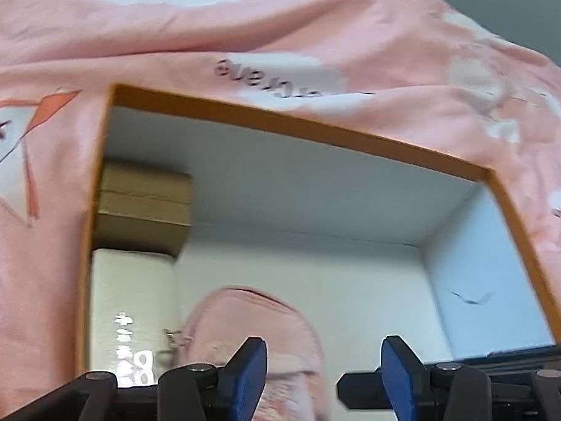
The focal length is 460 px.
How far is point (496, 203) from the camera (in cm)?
36.2
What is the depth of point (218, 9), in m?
0.43
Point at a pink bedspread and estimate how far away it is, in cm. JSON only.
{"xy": [15, 28], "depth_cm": 29.7}
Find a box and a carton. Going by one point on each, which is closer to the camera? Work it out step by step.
Box: pixel (300, 128), depth ≈ 28.9 cm
Carton: pixel (145, 208), depth ≈ 25.9 cm
Compare the depths: 25.9 < 28.9
Closer to the camera: carton
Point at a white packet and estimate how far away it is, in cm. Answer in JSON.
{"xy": [134, 294], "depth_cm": 25.3}
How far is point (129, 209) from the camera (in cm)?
25.3
